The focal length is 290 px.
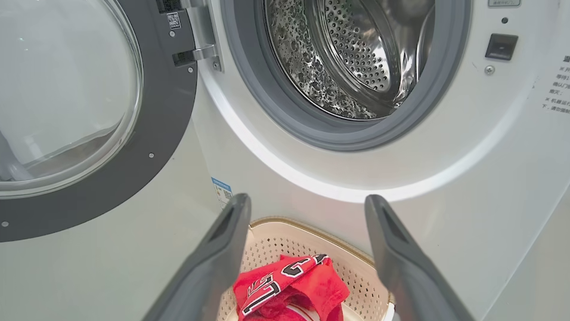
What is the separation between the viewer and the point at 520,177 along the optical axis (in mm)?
271

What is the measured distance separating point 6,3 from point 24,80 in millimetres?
71

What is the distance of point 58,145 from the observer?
34.1cm

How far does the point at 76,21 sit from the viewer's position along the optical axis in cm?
31.6

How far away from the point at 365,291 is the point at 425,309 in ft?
1.483

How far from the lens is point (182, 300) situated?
62 mm

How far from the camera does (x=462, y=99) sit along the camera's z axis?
288mm

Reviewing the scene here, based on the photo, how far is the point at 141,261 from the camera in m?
0.655

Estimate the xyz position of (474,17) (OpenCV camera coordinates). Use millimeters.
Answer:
(164, -124, 250)

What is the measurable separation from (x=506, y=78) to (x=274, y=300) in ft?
1.221

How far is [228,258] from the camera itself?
78 mm

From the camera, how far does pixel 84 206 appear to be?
0.409 m

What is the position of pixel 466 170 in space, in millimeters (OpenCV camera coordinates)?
(189, 11, 299)

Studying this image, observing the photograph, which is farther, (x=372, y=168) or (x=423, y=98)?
(x=372, y=168)

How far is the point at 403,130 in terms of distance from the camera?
13.37 inches

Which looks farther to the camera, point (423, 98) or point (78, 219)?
point (78, 219)

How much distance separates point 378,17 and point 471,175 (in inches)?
18.18

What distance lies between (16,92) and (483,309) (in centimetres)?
60.9

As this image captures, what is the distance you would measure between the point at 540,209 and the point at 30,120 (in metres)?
0.530

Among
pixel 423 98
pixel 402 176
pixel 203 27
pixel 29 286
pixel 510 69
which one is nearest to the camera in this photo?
pixel 510 69

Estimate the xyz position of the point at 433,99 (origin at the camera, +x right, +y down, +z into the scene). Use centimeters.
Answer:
(15.4, -6.3, 30.2)

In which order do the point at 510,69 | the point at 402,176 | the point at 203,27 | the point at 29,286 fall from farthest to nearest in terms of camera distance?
the point at 29,286
the point at 203,27
the point at 402,176
the point at 510,69
